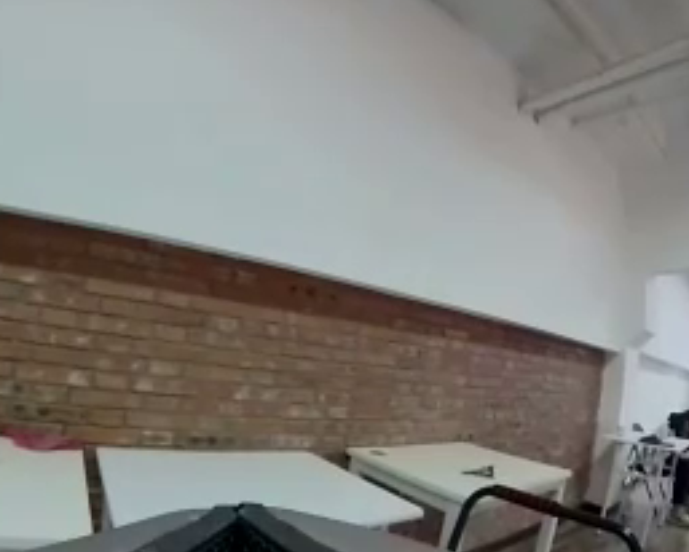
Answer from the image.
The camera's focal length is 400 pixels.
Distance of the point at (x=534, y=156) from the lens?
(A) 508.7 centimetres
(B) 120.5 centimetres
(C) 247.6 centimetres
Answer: C
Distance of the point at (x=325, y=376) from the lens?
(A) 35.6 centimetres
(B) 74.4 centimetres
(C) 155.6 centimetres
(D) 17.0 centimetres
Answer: C
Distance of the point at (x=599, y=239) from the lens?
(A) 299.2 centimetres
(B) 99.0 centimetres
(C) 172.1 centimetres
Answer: A
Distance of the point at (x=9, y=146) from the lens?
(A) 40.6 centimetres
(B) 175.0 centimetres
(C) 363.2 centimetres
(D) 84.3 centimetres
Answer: D
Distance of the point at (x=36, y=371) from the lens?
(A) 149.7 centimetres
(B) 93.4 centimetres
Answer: B
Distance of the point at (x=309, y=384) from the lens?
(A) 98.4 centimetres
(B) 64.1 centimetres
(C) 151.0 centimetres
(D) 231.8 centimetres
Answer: C
